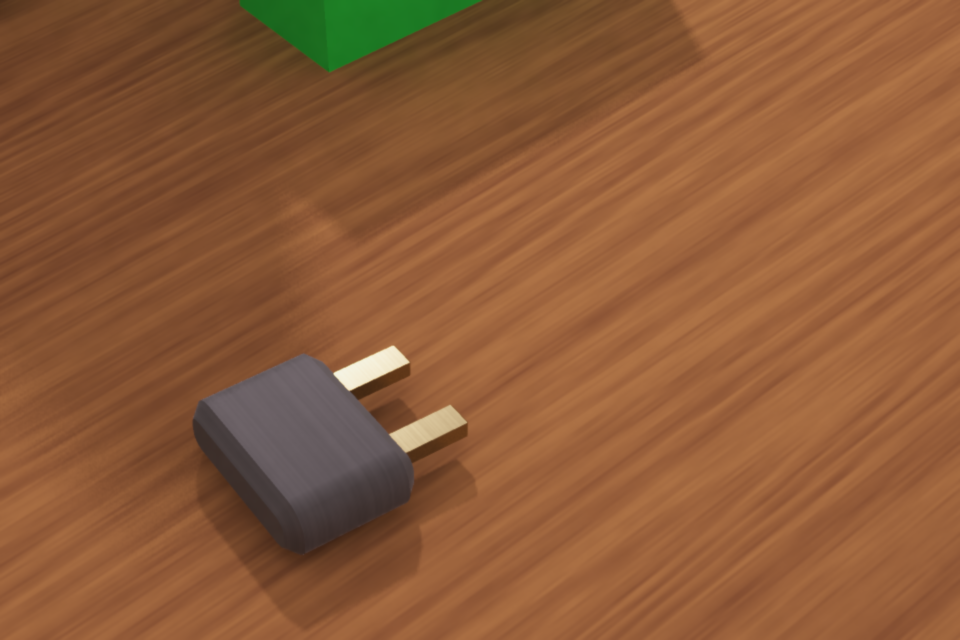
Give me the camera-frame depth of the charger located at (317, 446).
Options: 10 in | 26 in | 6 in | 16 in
16 in
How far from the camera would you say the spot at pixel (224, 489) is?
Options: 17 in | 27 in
17 in
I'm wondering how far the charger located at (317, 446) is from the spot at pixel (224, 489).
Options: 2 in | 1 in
1 in
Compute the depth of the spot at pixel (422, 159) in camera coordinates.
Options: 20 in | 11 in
20 in
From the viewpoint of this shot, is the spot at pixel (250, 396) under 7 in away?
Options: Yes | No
No
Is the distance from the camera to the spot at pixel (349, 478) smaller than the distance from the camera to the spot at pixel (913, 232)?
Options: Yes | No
Yes
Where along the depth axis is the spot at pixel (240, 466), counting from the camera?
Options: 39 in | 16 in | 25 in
16 in
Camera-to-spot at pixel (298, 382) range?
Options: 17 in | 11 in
17 in
